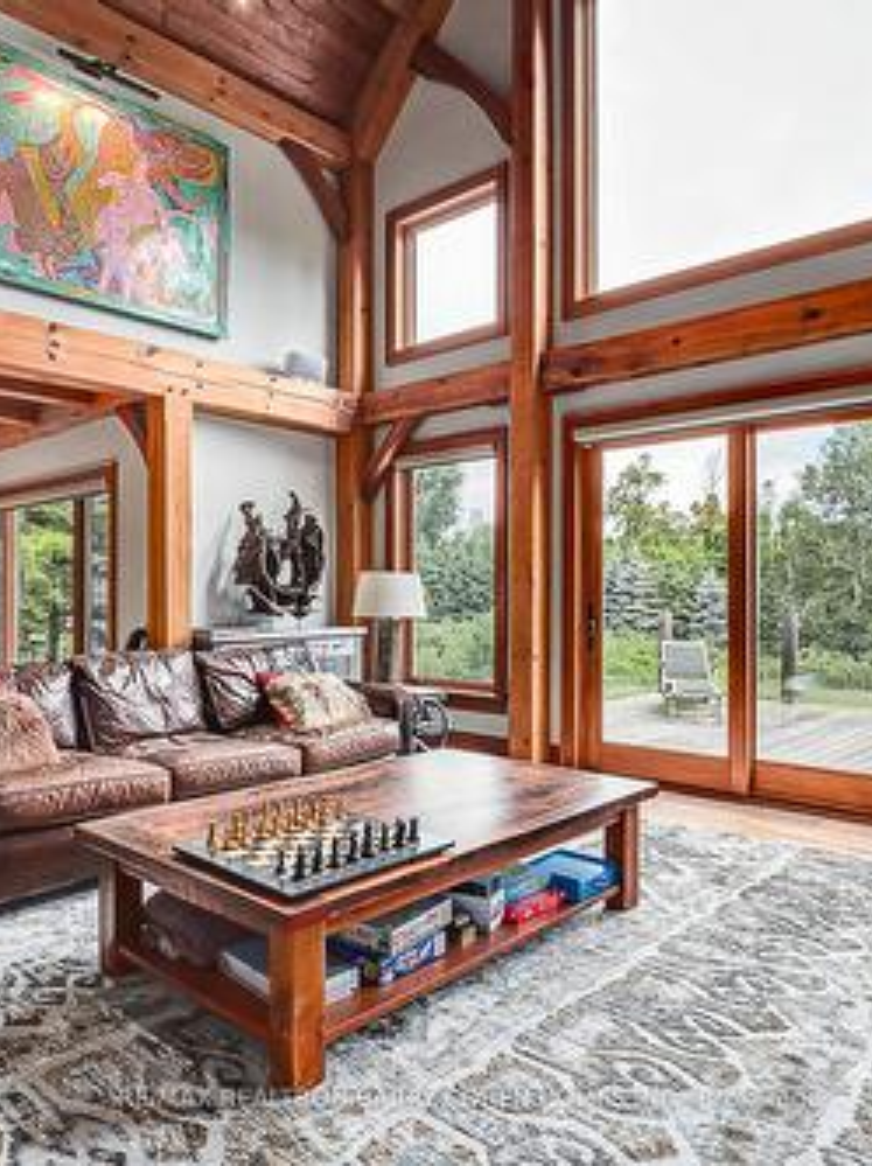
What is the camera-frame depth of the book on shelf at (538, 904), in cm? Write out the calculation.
Opposite edges: (503, 919), (563, 896)
Actual size parallel to the image plane ≈ 19.6 cm
Apparent size = √((563 - 503)² + (919 - 896)²) = 64 px
Focal length ≈ 850 px
Depth = focal length · actual size / apparent size = 850 · 19.6 / 64 = 260.3 cm
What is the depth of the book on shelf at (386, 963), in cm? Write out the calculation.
Opposite edges: (337, 947), (448, 936)
Actual size parallel to the image plane ≈ 28.4 cm
Apparent size = √((448 - 337)² + (947 - 936)²) = 112 px
Depth = focal length · actual size / apparent size = 850 · 28.4 / 112 = 215.5 cm
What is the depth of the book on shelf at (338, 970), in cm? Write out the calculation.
Opposite edges: (219, 959), (359, 984)
Actual size parallel to the image plane ≈ 35.1 cm
Apparent size = √((359 - 219)² + (984 - 959)²) = 142 px
Depth = focal length · actual size / apparent size = 850 · 35.1 / 142 = 210.1 cm
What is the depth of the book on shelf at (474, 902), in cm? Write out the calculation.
Opposite edges: (452, 904), (505, 904)
Actual size parallel to the image plane ≈ 15.5 cm
Apparent size = 505 - 452 = 53 px
Depth = focal length · actual size / apparent size = 850 · 15.5 / 53 = 248.6 cm
